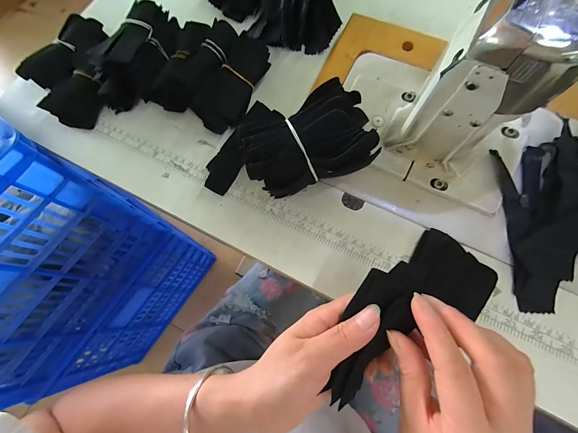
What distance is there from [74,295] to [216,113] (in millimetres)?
476

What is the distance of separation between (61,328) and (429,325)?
2.256 feet

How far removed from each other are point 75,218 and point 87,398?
29.3 centimetres

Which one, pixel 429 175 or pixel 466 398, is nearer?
pixel 466 398

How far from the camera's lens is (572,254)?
0.272 m

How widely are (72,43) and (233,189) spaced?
1.009ft

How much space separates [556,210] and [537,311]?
0.100 metres

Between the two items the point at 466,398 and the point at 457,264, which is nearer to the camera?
the point at 466,398

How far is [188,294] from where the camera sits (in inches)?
40.52

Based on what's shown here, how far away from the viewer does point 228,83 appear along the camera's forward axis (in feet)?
1.117

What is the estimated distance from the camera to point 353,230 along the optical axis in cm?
30.5

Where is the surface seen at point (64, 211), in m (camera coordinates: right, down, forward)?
(-0.364, -0.008, 0.445)

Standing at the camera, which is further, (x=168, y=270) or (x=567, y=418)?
(x=168, y=270)

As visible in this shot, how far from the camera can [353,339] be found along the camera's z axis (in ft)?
0.623

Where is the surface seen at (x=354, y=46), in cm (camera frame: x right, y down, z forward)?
(8.3, -21.7, 35.0)

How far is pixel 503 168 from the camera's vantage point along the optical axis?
0.948 ft

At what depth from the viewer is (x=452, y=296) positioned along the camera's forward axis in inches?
10.55

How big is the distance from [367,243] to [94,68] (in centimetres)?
39.0

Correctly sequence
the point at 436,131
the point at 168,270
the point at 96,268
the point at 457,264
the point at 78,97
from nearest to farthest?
the point at 436,131 < the point at 457,264 < the point at 78,97 < the point at 96,268 < the point at 168,270

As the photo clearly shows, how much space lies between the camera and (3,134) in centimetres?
31.5

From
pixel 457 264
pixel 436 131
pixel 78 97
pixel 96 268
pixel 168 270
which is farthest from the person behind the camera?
pixel 168 270

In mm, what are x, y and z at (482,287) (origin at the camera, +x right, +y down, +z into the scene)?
(191, 70, 271)

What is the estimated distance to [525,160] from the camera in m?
0.288
